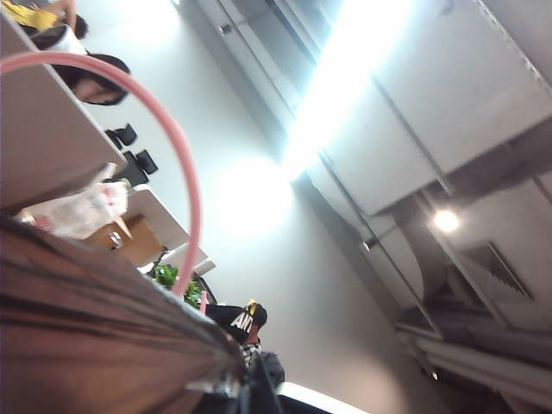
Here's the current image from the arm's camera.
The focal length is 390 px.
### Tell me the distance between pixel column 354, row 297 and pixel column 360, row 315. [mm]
Around 237 mm

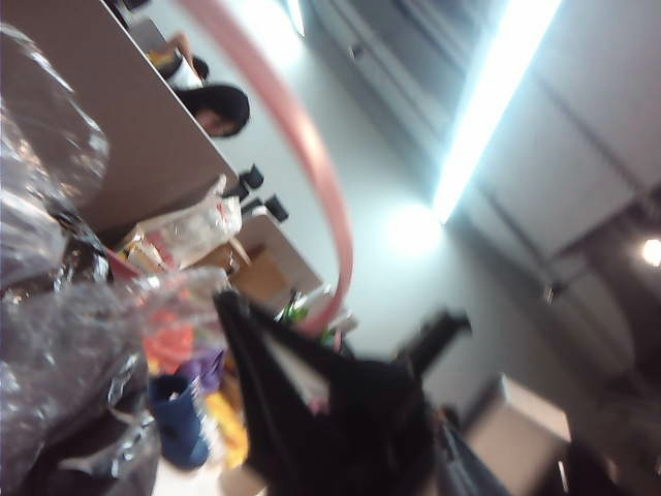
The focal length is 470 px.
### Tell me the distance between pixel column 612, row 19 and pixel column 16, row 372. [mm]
Around 2480 mm

